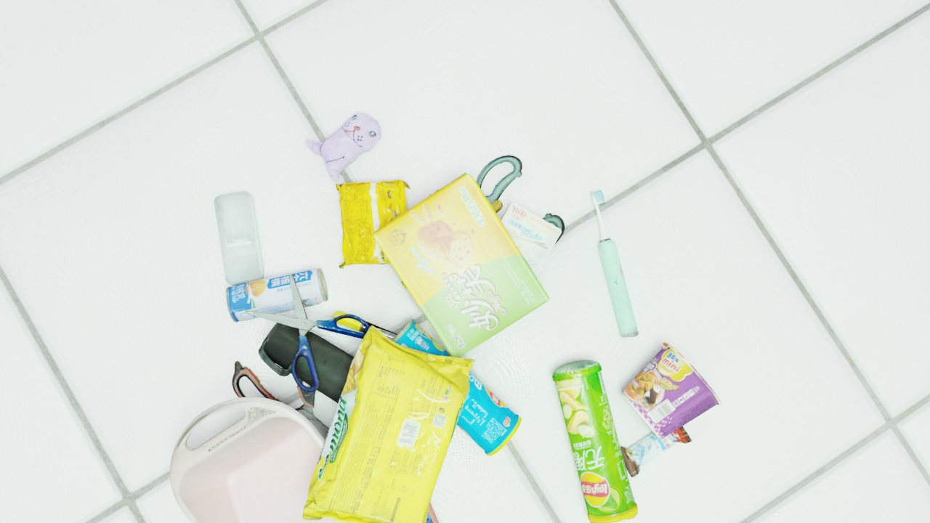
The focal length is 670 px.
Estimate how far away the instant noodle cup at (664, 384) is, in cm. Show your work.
Edges: (662, 344), (714, 407)
True size parallel to the image plane ≈ 11.5 cm
Size in the image = √((714 - 662)² + (407 - 344)²) = 82 px
Distance from the camera = focal length × true size / size in the image = 670 × 11.5 / 82 = 94.0 cm
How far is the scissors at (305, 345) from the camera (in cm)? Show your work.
Edges: (247, 311), (318, 375)
True size parallel to the image plane ≈ 13.0 cm
Size in the image = √((318 - 247)² + (375 - 311)²) = 96 px
Distance from the camera = focal length × true size / size in the image = 670 × 13.0 / 96 = 90.7 cm
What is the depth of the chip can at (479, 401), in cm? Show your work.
Edges: (398, 334), (508, 441)
True size parallel to the image plane ≈ 21.6 cm
Size in the image = √((508 - 398)² + (441 - 334)²) = 153 px
Distance from the camera = focal length × true size / size in the image = 670 × 21.6 / 153 = 94.6 cm
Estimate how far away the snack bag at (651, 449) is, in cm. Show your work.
Edges: (625, 465), (683, 428)
True size parallel to the image plane ≈ 10.0 cm
Size in the image = √((683 - 625)² + (465 - 428)²) = 69 px
Distance from the camera = focal length × true size / size in the image = 670 × 10.0 / 69 = 97.1 cm
